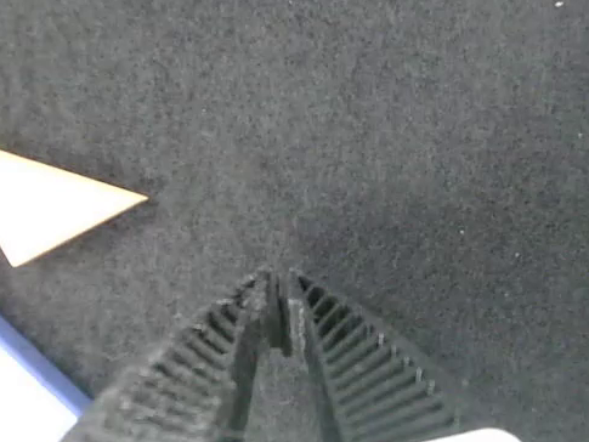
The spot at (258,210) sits 14 centimetres from the camera.
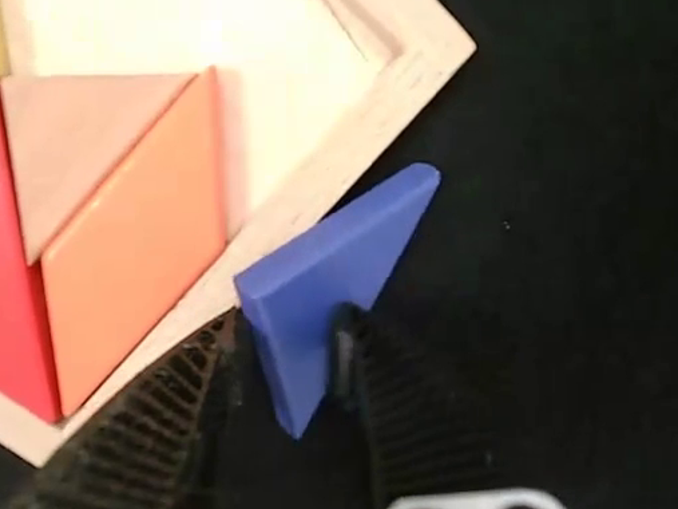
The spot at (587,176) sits 13 centimetres from the camera.
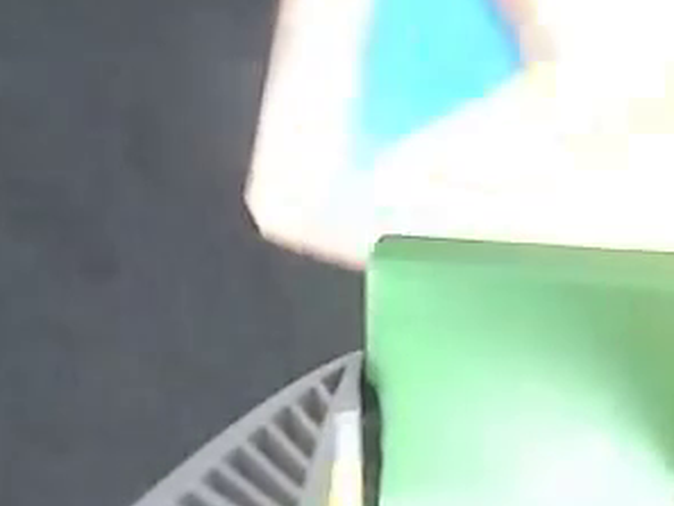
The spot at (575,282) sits 11 centimetres from the camera.
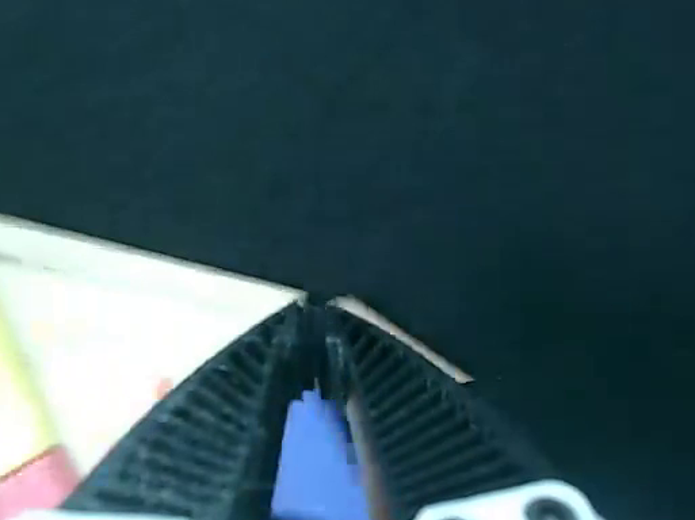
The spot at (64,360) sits 21 centimetres from the camera.
